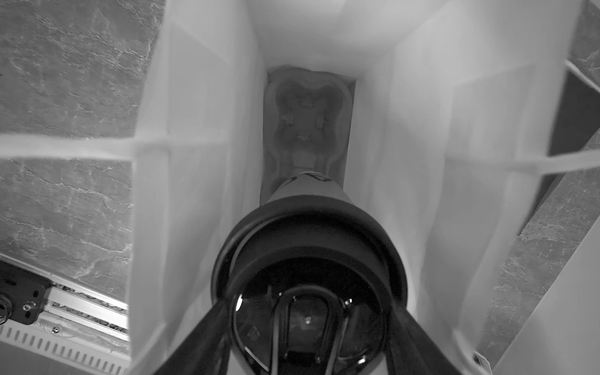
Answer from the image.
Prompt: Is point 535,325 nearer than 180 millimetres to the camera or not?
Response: no

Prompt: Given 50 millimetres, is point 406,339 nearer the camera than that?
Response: no

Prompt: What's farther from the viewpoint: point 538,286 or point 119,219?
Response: Point 538,286, by depth.

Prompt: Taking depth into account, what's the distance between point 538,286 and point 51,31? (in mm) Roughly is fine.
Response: The distance is about 835 millimetres.

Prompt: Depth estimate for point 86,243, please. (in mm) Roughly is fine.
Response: The camera is 339 millimetres from point 86,243.

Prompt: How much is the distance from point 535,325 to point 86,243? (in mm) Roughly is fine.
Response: Around 780 millimetres.

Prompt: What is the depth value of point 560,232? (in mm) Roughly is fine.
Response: Its depth is about 379 millimetres.

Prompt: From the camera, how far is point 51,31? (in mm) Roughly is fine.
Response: Close to 286 millimetres.

